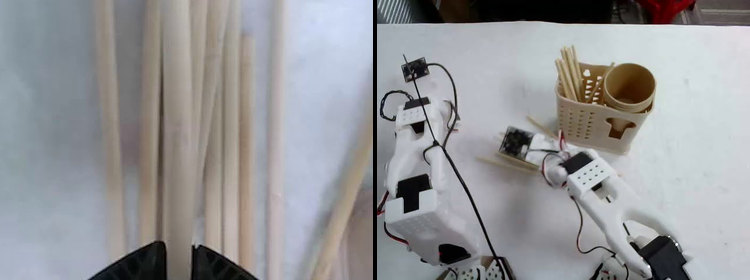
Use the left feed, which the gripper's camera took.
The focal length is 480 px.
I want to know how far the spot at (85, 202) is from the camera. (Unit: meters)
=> 0.169 m
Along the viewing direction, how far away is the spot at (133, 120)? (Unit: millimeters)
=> 172 mm
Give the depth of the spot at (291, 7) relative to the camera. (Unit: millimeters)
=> 181 mm
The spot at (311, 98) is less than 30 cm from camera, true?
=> yes
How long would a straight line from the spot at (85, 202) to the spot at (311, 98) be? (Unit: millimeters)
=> 93 mm
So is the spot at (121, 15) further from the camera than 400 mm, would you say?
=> no
